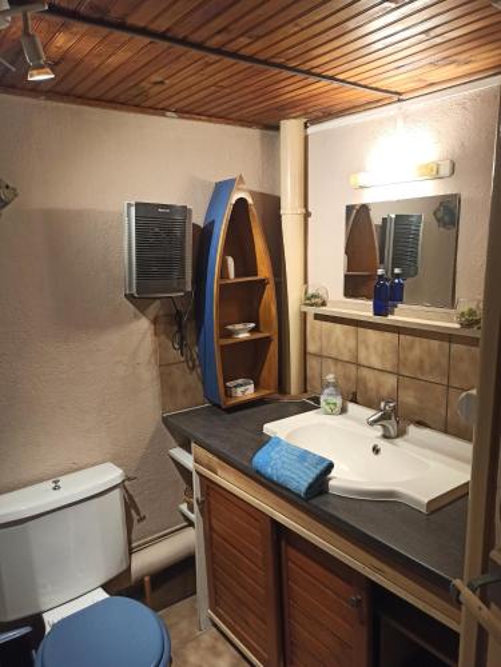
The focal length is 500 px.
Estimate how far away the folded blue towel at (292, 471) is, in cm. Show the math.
Endpoints: (254, 453), (326, 485)
True span ≈ 23.5 cm
Apparent span = sqrt((326 - 254)^2 + (485 - 453)^2) = 79 px
Depth = focal length * true span / apparent span = 500 * 23.5 / 79 = 148.7 cm
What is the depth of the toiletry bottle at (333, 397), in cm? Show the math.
Endpoints: (331, 373), (331, 415)
True span ≈ 16.4 cm
Apparent span = 415 - 373 = 42 px
Depth = focal length * true span / apparent span = 500 * 16.4 / 42 = 195.2 cm
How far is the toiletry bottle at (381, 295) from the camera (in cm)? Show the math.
Endpoints: (382, 267), (380, 316)
True span ≈ 18.1 cm
Apparent span = sqrt((382 - 380)^2 + (316 - 267)^2) = 49 px
Depth = focal length * true span / apparent span = 500 * 18.1 / 49 = 184.7 cm
